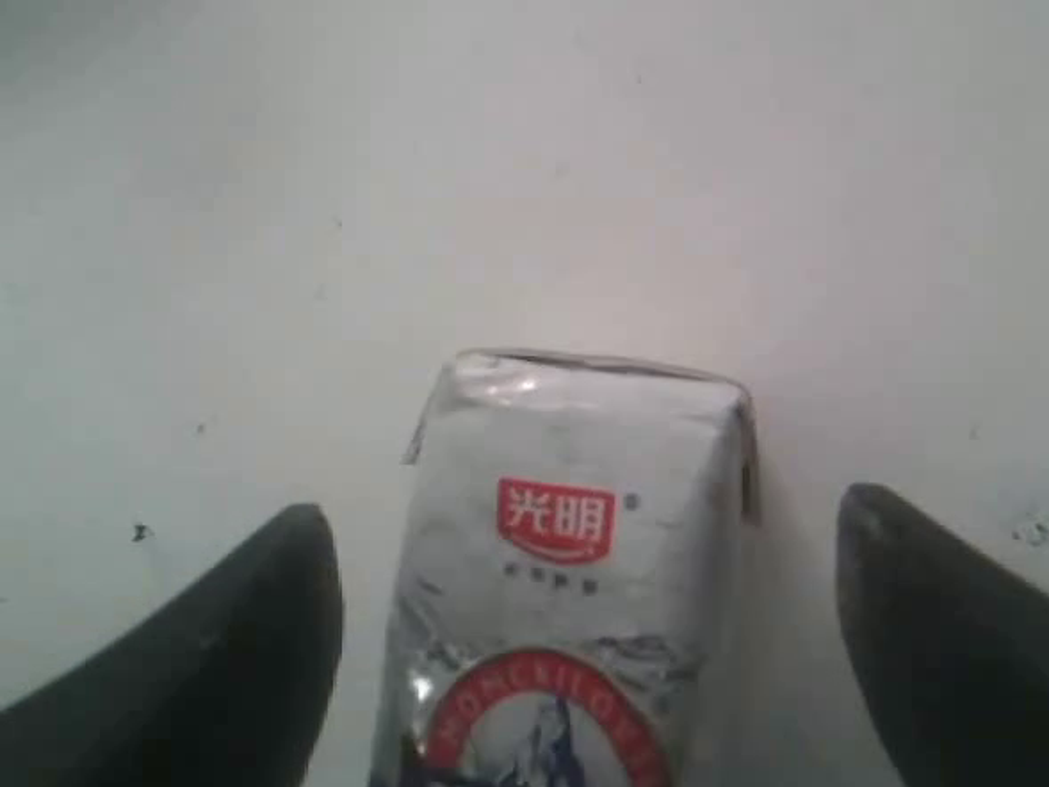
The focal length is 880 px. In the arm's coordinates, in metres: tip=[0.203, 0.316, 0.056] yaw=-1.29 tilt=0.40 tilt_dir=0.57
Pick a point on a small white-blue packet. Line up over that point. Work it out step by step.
Small white-blue packet: pixel (579, 565)
Where the gripper would land: (579, 578)
Offset right in the image ≈ 0.001 m
Offset up in the image ≈ 0.002 m
Image right, in the arm's axes = (cos(yaw), sin(yaw)) = (cos(-1.29), sin(-1.29)) = (0.277, -0.961)
Image up, in the arm's axes = (-sin(yaw), cos(yaw)) = (0.961, 0.277)
Move = offset right * image right + offset up * image up = 0.001 * (0.277, -0.961) + 0.002 * (0.961, 0.277) = (0.002, 0.000) m
Goal = tip + move = (0.203, 0.316) + (0.002, 0.000) = (0.205, 0.316) m
Length of the move = sqrt(0.002^2 + 0.000^2) = 0.002 m
Lined up already (within 0.02 m)? 0.002 < 0.02, so yes
